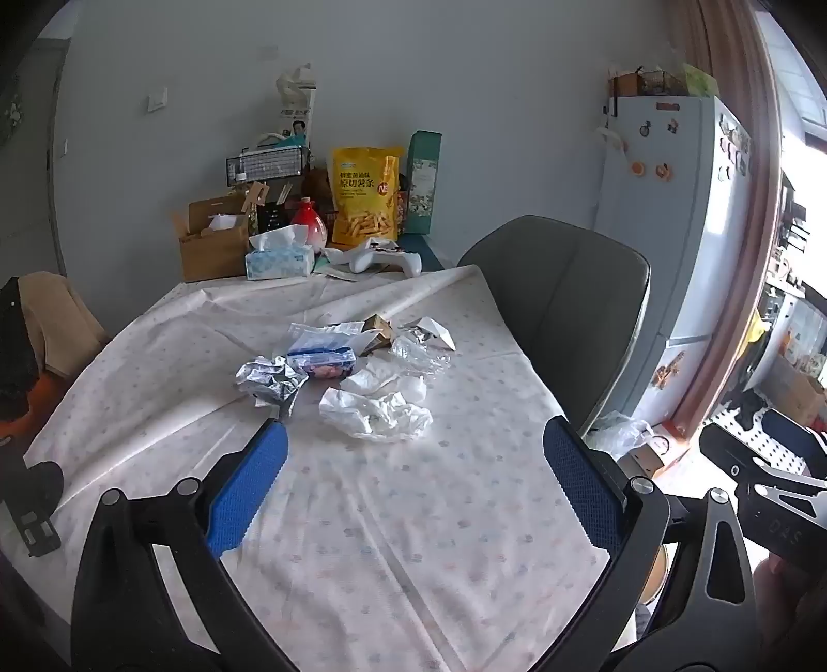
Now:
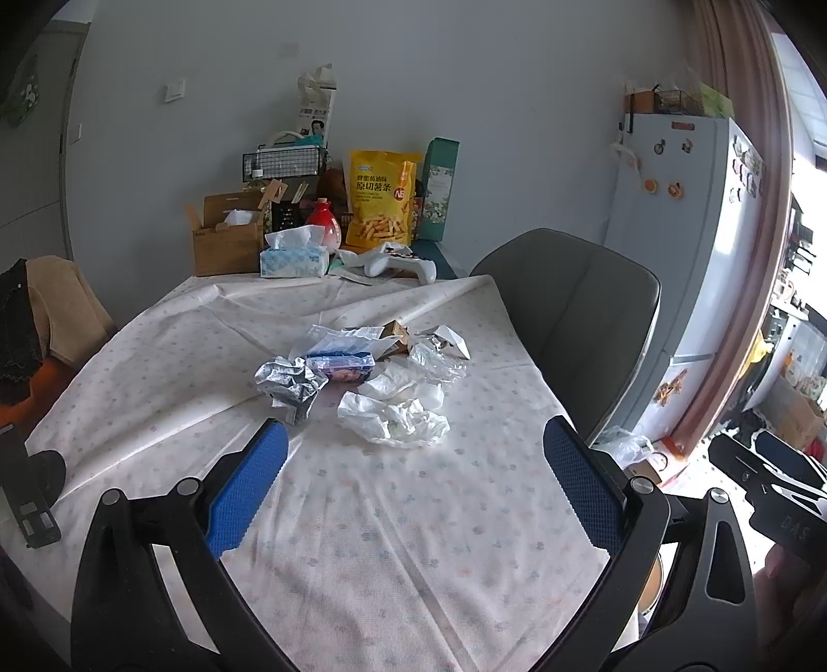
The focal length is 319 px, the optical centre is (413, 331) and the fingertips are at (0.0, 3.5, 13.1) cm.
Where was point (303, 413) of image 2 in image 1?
[286, 411]
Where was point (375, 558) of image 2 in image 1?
[357, 553]
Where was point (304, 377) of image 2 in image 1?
[284, 375]
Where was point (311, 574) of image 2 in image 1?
[294, 571]
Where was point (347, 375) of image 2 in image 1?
[329, 372]
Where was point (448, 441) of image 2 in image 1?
[432, 433]
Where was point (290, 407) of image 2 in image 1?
[273, 406]
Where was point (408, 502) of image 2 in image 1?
[390, 497]
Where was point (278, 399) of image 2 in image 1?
[261, 398]
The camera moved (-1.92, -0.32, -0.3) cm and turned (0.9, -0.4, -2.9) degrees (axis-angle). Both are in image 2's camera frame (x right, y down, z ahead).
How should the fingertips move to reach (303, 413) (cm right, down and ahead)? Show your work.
In image 1: (286, 411)
Lens distortion: too large to triangulate
Estimated depth ~ 29.3 cm
Right of the camera ~ -10.9 cm
Down from the camera ~ 8.1 cm
Offset = (right, down, depth) - fingertips = (-10.9, 8.1, 29.3) - (0.0, 3.5, 13.1) = (-10.9, 4.6, 16.2) cm
Is that point where the fingertips would close? no
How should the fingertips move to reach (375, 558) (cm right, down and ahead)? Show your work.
In image 1: (357, 553)
Lens distortion: too large to triangulate
Estimated depth ~ 18.9 cm
Right of the camera ~ -2.8 cm
Down from the camera ~ 16.7 cm
Offset = (right, down, depth) - fingertips = (-2.8, 16.7, 18.9) - (0.0, 3.5, 13.1) = (-2.8, 13.2, 5.8) cm
Is that point where the fingertips would close? no
